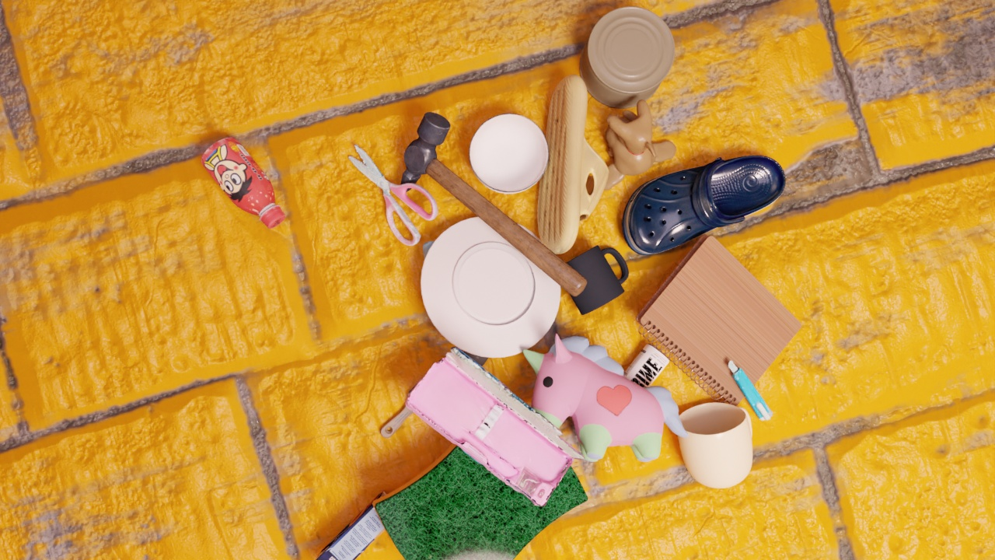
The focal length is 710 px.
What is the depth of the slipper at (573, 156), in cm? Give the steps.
Edges: (579, 75), (558, 254)
Real size across the line of sight: about 25.8 cm
Size in pixels = sqrt((579 - 558)^2 + (254 - 75)^2) = 180 px
Distance from the camera = focal length * real size / size in pixels = 710 * 25.8 / 180 = 101.8 cm
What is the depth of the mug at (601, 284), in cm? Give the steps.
Edges: (572, 297), (628, 269)
Real size across the line of sight: about 9.0 cm
Size in pixels = sqrt((628 - 572)^2 + (297 - 269)^2) = 63 px
Distance from the camera = focal length * real size / size in pixels = 710 * 9.0 / 63 = 101.4 cm
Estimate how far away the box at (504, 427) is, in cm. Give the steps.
Edges: (426, 374), (562, 478)
Real size across the line of sight: about 22.1 cm
Size in pixels = sqrt((562 - 426)^2 + (478 - 374)^2) = 171 px
Distance from the camera = focal length * real size / size in pixels = 710 * 22.1 / 171 = 91.8 cm
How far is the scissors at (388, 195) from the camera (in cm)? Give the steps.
Edges: (348, 157), (435, 217)
Real size across the line of sight: about 15.6 cm
Size in pixels = sqrt((435 - 348)^2 + (217 - 157)^2) = 106 px
Distance from the camera = focal length * real size / size in pixels = 710 * 15.6 / 106 = 104.5 cm
